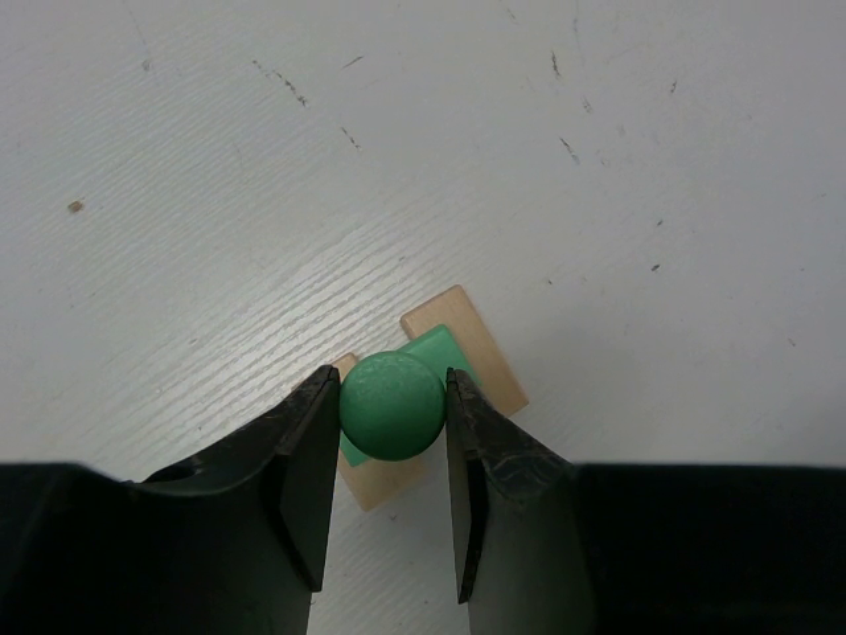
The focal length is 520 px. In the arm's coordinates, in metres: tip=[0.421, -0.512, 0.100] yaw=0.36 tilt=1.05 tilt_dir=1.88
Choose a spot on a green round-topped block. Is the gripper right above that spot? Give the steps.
Green round-topped block: at (393, 406)
Going straight down, the gripper lands at: (394, 380)
Error right in the image ≈ -0.002 m
Error up in the image ≈ -0.007 m
Image right, in the arm's axes = (cos(yaw), sin(yaw)) = (cos(0.36), sin(0.36)) = (0.936, 0.352)
Image up, in the arm's axes = (-sin(yaw), cos(yaw)) = (-0.352, 0.936)
Move = error right * image right + error up * image up = -0.002 * (0.936, 0.352) + (-0.007) * (-0.352, 0.936) = (0.001, -0.007) m
Goal = tip + move = (0.421, -0.512) + (0.001, -0.007) = (0.422, -0.519) m
Distance to move = sqrt(0.001^2 + (-0.007)^2) = 0.007 m
Lined up (within 0.02 m)? 0.007 < 0.02, so yes
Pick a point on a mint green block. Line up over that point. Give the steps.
Mint green block: at (448, 352)
Going straight down, the gripper lands at: (394, 380)
Error right in the image ≈ 0.023 m
Error up in the image ≈ 0.014 m
Image right, in the arm's axes = (cos(yaw), sin(yaw)) = (cos(0.36), sin(0.36)) = (0.936, 0.352)
Image up, in the arm's axes = (-sin(yaw), cos(yaw)) = (-0.352, 0.936)
Move = error right * image right + error up * image up = 0.023 * (0.936, 0.352) + 0.014 * (-0.352, 0.936) = (0.017, 0.021) m
Goal = tip + move = (0.421, -0.512) + (0.017, 0.021) = (0.438, -0.491) m
Distance to move = sqrt(0.017^2 + 0.021^2) = 0.027 m
Already lined up (within 0.02 m)? 0.027 >= 0.02, so no
